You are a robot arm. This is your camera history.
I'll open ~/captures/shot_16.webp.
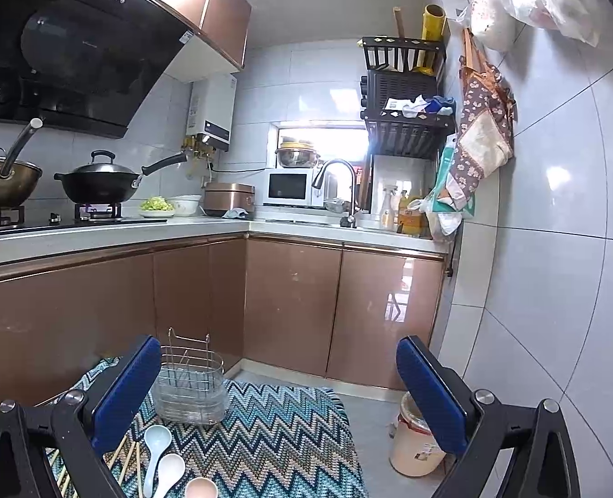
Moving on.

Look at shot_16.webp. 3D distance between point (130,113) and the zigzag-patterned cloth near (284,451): 1334 millimeters
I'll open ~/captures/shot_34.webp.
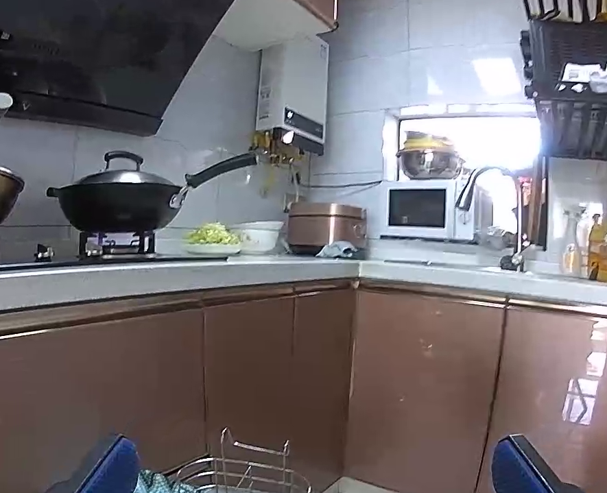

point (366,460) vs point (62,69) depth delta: 337 millimeters
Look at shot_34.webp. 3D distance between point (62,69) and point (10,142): 232 millimeters
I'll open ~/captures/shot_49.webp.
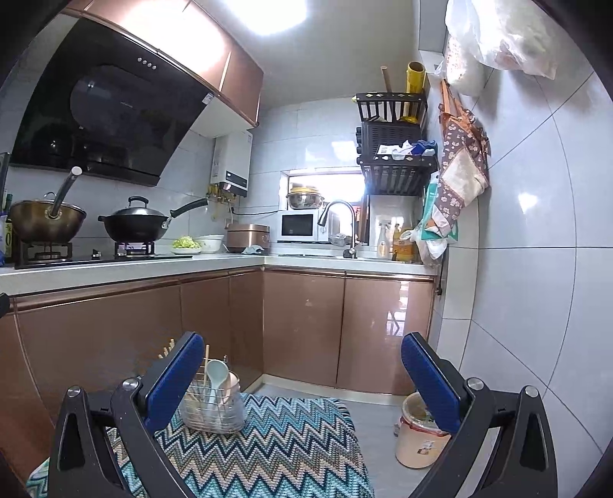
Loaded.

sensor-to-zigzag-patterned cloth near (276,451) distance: 355 millimeters
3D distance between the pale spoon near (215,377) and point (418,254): 1412 millimeters
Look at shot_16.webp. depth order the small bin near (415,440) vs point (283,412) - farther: the small bin near (415,440)
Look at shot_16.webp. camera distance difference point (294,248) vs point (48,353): 866 millimeters
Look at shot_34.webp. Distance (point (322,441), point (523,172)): 1223 millimeters
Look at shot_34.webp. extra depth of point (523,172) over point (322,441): 334 millimeters
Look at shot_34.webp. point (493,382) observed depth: 1008 millimeters
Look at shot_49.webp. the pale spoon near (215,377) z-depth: 426 millimeters
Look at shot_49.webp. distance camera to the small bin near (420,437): 607 millimeters
